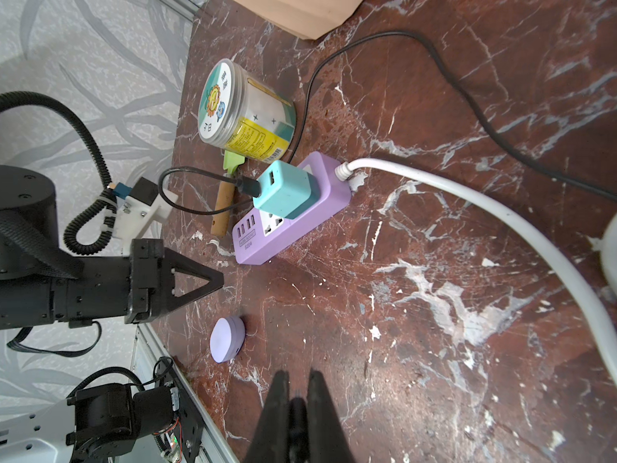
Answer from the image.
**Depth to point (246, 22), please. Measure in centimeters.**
Approx. 42.6 centimeters

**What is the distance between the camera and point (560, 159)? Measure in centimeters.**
Approx. 15.4 centimeters

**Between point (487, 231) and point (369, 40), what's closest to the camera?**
Point (487, 231)

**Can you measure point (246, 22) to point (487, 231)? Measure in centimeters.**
Approx. 46.4 centimeters

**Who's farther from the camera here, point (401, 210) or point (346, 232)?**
Point (346, 232)

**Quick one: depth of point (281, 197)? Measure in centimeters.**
Approx. 21.3 centimeters

